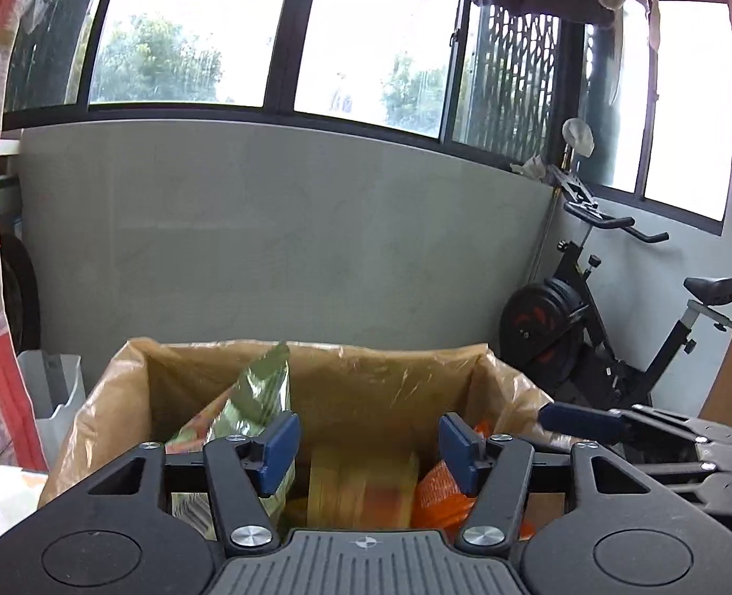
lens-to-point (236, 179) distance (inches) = 48.5
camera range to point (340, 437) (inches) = 12.2
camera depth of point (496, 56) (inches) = 65.2
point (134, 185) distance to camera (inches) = 42.8
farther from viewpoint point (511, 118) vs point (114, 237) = point (511, 118)
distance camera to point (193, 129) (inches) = 44.1
